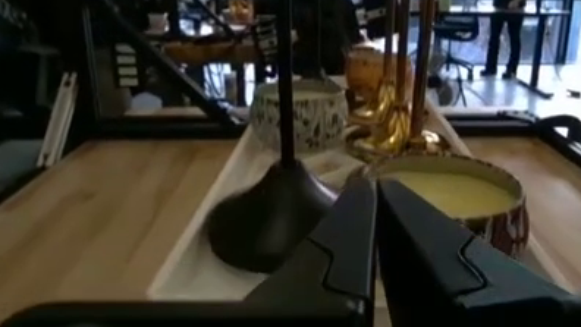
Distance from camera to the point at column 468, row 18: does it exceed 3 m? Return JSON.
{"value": true}
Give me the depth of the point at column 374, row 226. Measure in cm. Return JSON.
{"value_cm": 8.3}
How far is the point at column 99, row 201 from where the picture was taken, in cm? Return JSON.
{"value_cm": 58.3}
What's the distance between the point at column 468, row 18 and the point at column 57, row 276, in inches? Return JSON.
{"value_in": 169.2}
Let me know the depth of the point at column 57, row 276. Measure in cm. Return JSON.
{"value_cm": 44.6}
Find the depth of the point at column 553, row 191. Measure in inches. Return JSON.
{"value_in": 22.0}
